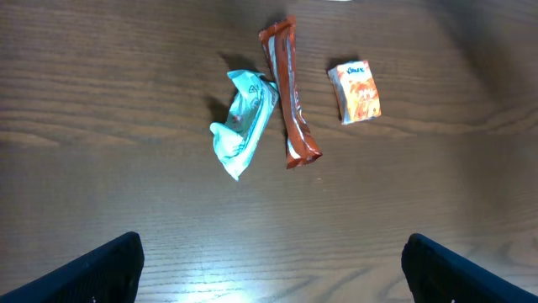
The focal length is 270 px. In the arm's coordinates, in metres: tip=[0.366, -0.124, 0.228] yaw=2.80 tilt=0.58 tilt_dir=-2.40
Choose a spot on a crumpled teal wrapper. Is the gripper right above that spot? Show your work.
Crumpled teal wrapper: pixel (244, 124)
Going straight down, the gripper lands at: (211, 190)
Error right in the image ~ 0.030 m
Error up in the image ~ 0.072 m
Image right, in the arm's axes = (cos(yaw), sin(yaw)) = (cos(2.80), sin(2.80)) = (-0.942, 0.335)
Image up, in the arm's axes = (-sin(yaw), cos(yaw)) = (-0.335, -0.942)
Move = error right * image right + error up * image up = 0.030 * (-0.942, 0.335) + 0.072 * (-0.335, -0.942) = (-0.052, -0.058) m
New position = tip + move = (0.366, -0.124) + (-0.052, -0.058) = (0.314, -0.182) m
Distance to move = sqrt((-0.052)**2 + (-0.058)**2) = 0.078 m
Lined up (within 0.02 m)? 0.078 >= 0.02, so no
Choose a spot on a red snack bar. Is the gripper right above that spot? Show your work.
Red snack bar: pixel (289, 93)
Going straight down, the gripper lands at: (211, 190)
Error right in the image ~ 0.085 m
Error up in the image ~ 0.114 m
Image right, in the arm's axes = (cos(yaw), sin(yaw)) = (cos(2.80), sin(2.80)) = (-0.942, 0.335)
Image up, in the arm's axes = (-sin(yaw), cos(yaw)) = (-0.335, -0.942)
Move = error right * image right + error up * image up = 0.085 * (-0.942, 0.335) + 0.114 * (-0.335, -0.942) = (-0.118, -0.079) m
New position = tip + move = (0.366, -0.124) + (-0.118, -0.079) = (0.248, -0.203) m
Distance to move = sqrt((-0.118)**2 + (-0.079)**2) = 0.142 m
Lined up (within 0.02 m)? 0.142 >= 0.02, so no
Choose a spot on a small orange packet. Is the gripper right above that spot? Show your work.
Small orange packet: pixel (356, 91)
Going straight down, the gripper lands at: (211, 190)
Error right in the image ~ 0.168 m
Error up in the image ~ 0.120 m
Image right, in the arm's axes = (cos(yaw), sin(yaw)) = (cos(2.80), sin(2.80)) = (-0.942, 0.335)
Image up, in the arm's axes = (-sin(yaw), cos(yaw)) = (-0.335, -0.942)
Move = error right * image right + error up * image up = 0.168 * (-0.942, 0.335) + 0.120 * (-0.335, -0.942) = (-0.198, -0.057) m
New position = tip + move = (0.366, -0.124) + (-0.198, -0.057) = (0.168, -0.181) m
Distance to move = sqrt((-0.198)**2 + (-0.057)**2) = 0.206 m
Lined up (within 0.02 m)? 0.206 >= 0.02, so no
